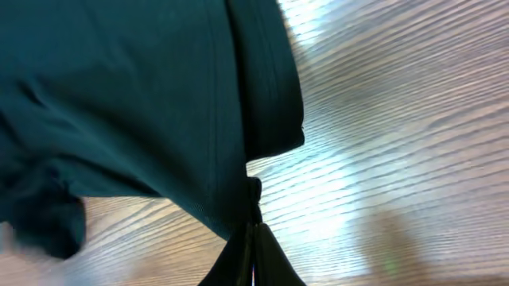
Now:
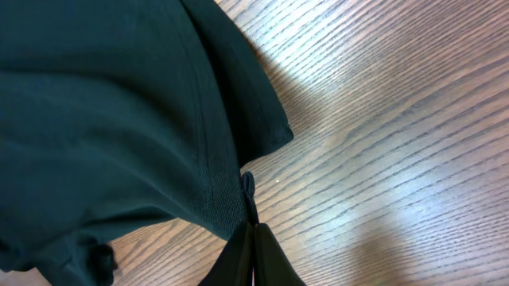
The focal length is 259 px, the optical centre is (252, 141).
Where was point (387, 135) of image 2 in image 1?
[474, 130]
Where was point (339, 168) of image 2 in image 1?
[409, 156]
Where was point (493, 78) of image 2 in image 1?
out of view
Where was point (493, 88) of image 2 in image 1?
out of view
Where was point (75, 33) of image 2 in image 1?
out of view
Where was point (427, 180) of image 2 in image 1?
[495, 179]
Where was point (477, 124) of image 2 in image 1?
out of view
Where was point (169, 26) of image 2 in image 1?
out of view
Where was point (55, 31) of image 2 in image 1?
out of view
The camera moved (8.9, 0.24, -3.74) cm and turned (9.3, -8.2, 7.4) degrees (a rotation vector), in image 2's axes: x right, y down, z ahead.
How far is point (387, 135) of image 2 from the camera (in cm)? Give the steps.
In image 1: (474, 130)
Lens distortion: small
Without the rotation = (474, 130) rotated by (-9.3, 8.2, -7.4) degrees = (546, 138)
Disparity in x = 546 - 387 = 159 px
Pixels from centre = 546 - 252 = 294 px
Depth = (focal length × move right - pixels from centre × move ahead) / disparity = (259 × 8.9 - 294 × (-3.74)) / 159 = (2305.1 - (-1099.56)) / 159 = 3404.66 / 159 = 21.4 cm
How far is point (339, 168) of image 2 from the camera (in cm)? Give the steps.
In image 1: (409, 156)
Lens distortion: small
Without the rotation = (409, 156) rotated by (-9.3, 8.2, -7.4) degrees = (472, 177)
Disparity in x = 472 - 339 = 133 px
Pixels from centre = 472 - 252 = 220 px
Depth = (focal length × move right - pixels from centre × move ahead) / disparity = (259 × 8.9 - 220 × (-3.74)) / 133 = (2305.1 - (-822.8)) / 133 = 3127.9 / 133 = 23.5 cm
